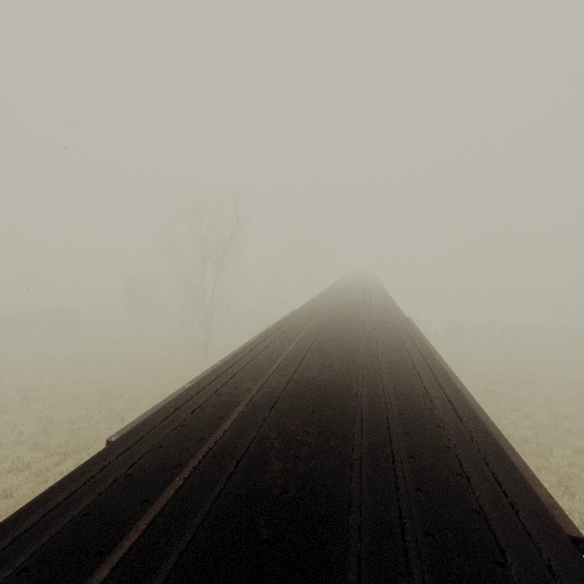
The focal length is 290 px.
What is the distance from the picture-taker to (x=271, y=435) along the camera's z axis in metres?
2.42

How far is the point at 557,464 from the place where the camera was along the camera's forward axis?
390 inches

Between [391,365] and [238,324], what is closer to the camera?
[391,365]

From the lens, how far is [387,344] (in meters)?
5.40

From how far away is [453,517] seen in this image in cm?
179

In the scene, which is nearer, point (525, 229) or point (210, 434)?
point (210, 434)

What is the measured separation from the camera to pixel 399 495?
6.11 ft

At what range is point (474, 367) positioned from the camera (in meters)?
18.4

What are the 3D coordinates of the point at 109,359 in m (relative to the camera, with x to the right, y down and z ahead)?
(-11.47, 4.28, 18.39)

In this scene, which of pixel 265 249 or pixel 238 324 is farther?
pixel 265 249

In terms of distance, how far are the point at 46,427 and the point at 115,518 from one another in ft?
46.9

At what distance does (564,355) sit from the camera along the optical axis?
2172 cm

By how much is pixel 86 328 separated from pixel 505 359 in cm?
3498

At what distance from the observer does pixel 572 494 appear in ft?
29.9

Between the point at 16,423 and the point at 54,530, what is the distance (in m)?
14.5

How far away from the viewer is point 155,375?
1702 cm

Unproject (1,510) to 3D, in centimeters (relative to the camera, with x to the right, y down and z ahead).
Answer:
(-780, 586, 784)

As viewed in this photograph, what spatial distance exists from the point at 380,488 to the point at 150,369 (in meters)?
18.3

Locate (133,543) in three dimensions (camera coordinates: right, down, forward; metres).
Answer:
(-0.83, 1.31, 1.53)

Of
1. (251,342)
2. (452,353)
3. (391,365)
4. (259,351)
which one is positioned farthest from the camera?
(452,353)

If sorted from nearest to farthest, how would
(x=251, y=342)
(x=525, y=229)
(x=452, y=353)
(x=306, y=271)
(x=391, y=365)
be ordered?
(x=391, y=365)
(x=251, y=342)
(x=452, y=353)
(x=306, y=271)
(x=525, y=229)
